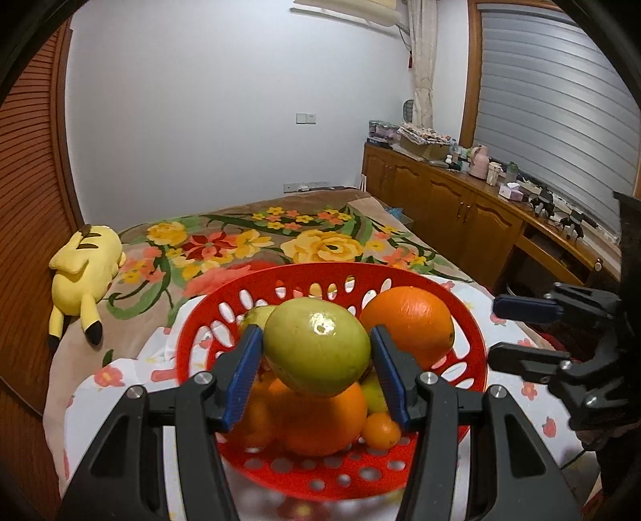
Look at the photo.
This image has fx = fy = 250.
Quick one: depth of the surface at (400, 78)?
174.5 cm.
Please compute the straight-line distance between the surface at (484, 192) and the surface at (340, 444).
147.9 cm.
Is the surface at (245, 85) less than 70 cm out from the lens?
No.
